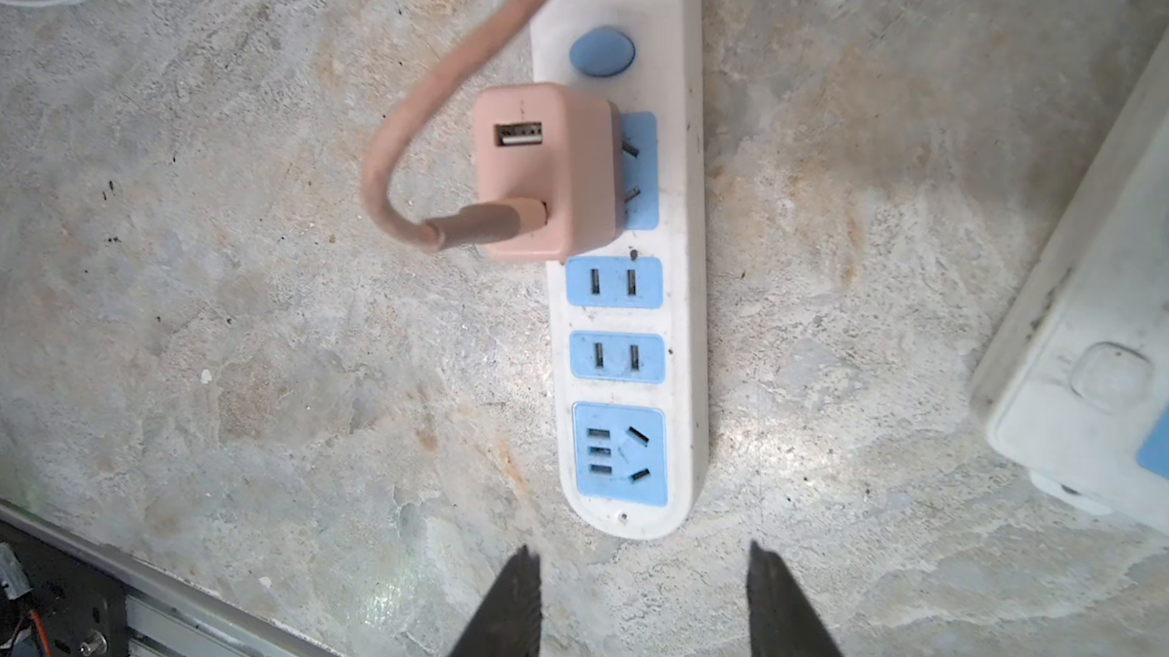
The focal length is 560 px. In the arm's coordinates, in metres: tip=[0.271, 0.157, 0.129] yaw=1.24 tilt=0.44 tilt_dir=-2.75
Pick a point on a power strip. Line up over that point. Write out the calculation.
Power strip: at (685, 291)
Where the gripper would land: (746, 358)
Error right in the picture ≈ -0.017 m
Error up in the picture ≈ 0.028 m
Picture right, in the arm's axes = (cos(yaw), sin(yaw)) = (cos(1.24), sin(1.24)) = (0.325, 0.946)
Picture up, in the arm's axes = (-sin(yaw), cos(yaw)) = (-0.946, 0.325)
Move = error right × picture right + error up × picture up = -0.017 × (0.325, 0.946) + 0.028 × (-0.946, 0.325) = (-0.032, -0.007) m
Target = tip + move = (0.271, 0.157) + (-0.032, -0.007) = (0.239, 0.150) m
Distance to move = √((-0.032)² + (-0.007)²) = 0.033 m
Lined up before moving (within 0.02 m)? 0.033 ≥ 0.02, so no
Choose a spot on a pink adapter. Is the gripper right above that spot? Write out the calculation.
Pink adapter: at (546, 168)
Where the gripper would land: (746, 358)
Error right in the picture ≈ -0.040 m
Error up in the picture ≈ 0.064 m
Picture right, in the arm's axes = (cos(yaw), sin(yaw)) = (cos(1.24), sin(1.24)) = (0.325, 0.946)
Picture up, in the arm's axes = (-sin(yaw), cos(yaw)) = (-0.946, 0.325)
Move = error right × picture right + error up × picture up = -0.040 × (0.325, 0.946) + 0.064 × (-0.946, 0.325) = (-0.074, -0.017) m
Target = tip + move = (0.271, 0.157) + (-0.074, -0.017) = (0.197, 0.140) m
Distance to move = √((-0.074)² + (-0.017)²) = 0.076 m
Lined up (within 0.02 m)? 0.076 ≥ 0.02, so no
